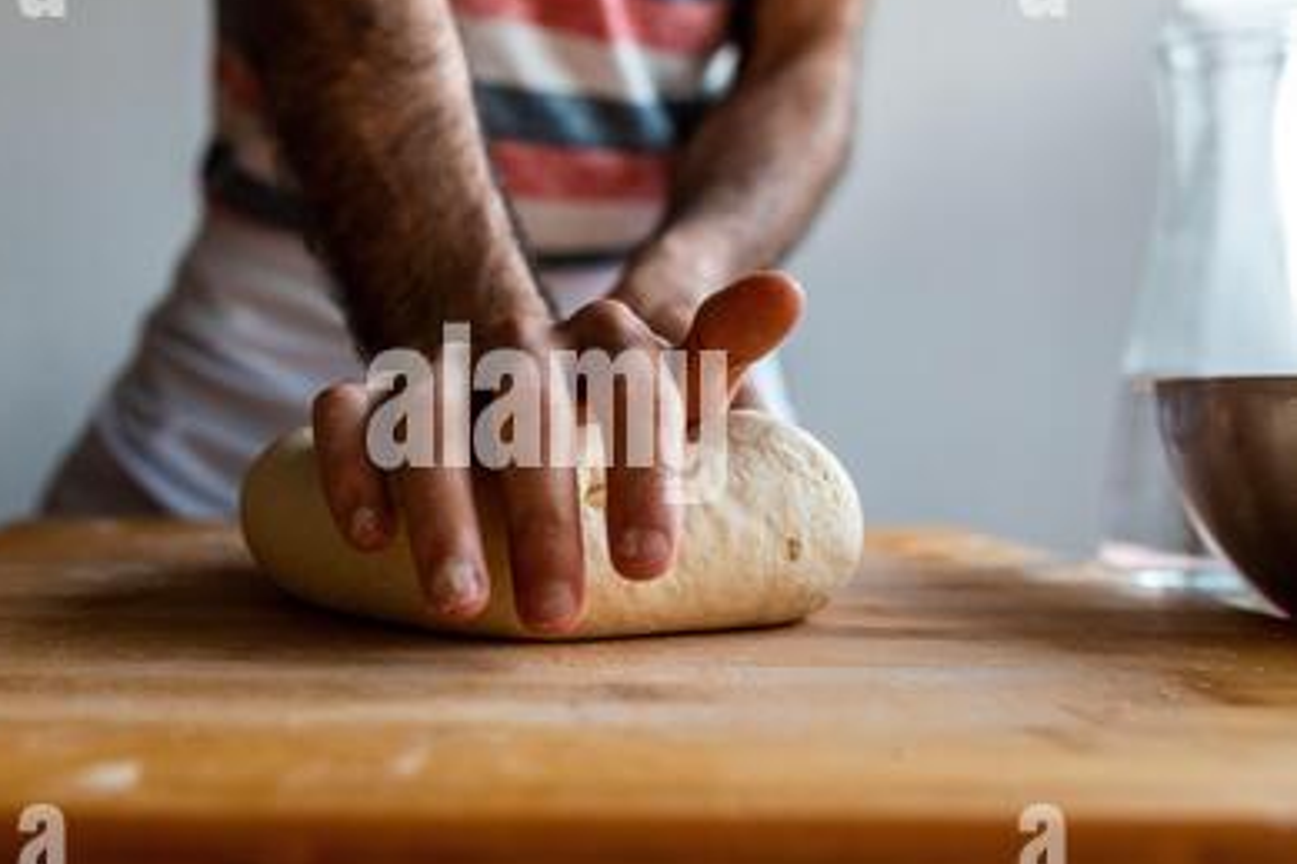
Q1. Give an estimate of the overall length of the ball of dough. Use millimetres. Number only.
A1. 215

